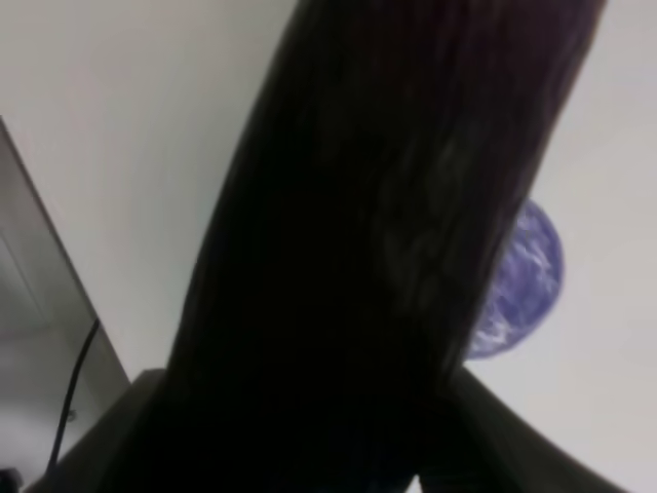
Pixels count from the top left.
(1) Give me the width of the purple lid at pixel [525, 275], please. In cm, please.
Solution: 2.3 cm
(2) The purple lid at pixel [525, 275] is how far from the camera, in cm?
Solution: 21.7 cm
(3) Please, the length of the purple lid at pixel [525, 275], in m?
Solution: 0.048 m
